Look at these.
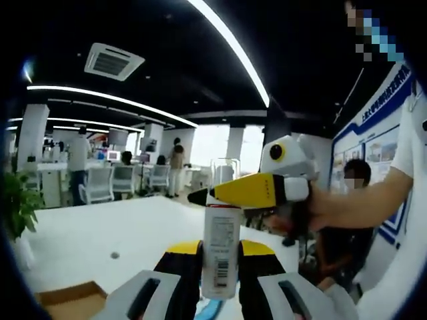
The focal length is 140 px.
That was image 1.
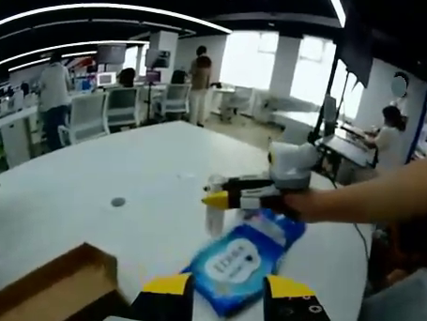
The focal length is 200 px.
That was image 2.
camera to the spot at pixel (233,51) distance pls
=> Close to 5.15 metres.
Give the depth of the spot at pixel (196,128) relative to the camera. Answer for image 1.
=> Depth: 5.94 metres.
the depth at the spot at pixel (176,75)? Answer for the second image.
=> Looks like 3.14 metres.
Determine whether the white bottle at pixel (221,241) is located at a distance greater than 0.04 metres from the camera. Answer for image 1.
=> Yes
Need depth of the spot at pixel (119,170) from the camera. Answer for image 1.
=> Maybe 2.00 metres.
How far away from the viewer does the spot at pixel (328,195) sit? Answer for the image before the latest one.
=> Close to 0.17 metres.
